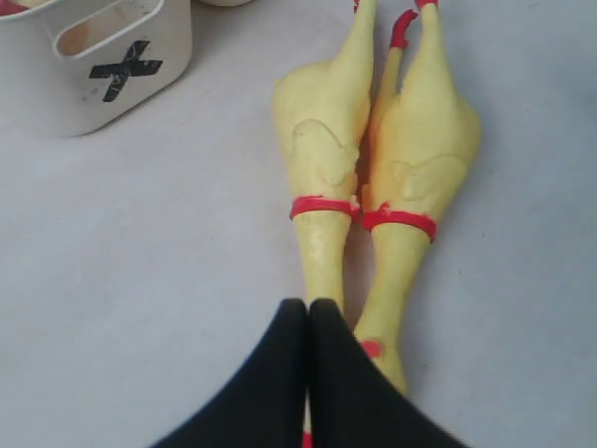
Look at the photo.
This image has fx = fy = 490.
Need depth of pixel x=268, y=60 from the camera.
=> In camera coordinates, pixel x=268, y=60 has a depth of 45.4 centimetres.
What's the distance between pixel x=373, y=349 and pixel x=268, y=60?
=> Straight-line distance, pixel x=373, y=349 to pixel x=268, y=60: 28.2 centimetres.
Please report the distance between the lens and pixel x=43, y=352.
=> Along the camera's viewing axis, pixel x=43, y=352 is 34.4 centimetres out.
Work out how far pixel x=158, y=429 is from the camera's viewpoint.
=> In camera coordinates, pixel x=158, y=429 has a depth of 33.2 centimetres.
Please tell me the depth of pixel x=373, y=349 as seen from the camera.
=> The distance from the camera to pixel x=373, y=349 is 30.3 centimetres.
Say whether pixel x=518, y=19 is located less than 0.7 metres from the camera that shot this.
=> Yep
